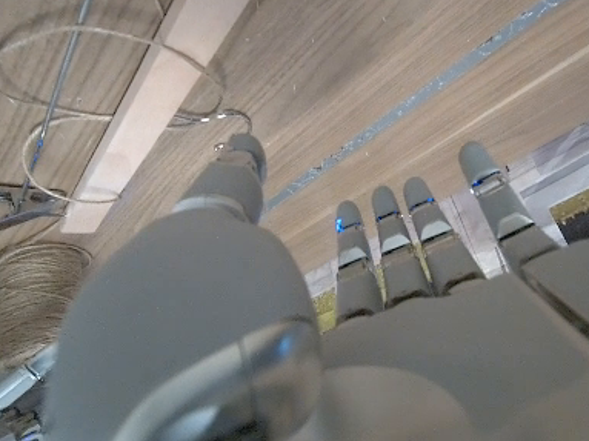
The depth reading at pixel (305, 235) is 53.6 centimeters.
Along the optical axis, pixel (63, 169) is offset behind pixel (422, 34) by 5.7 centimeters.
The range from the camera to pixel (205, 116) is 28.2 centimeters.
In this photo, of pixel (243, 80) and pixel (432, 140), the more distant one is pixel (432, 140).
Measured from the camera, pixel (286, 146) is 33.6 centimeters away.
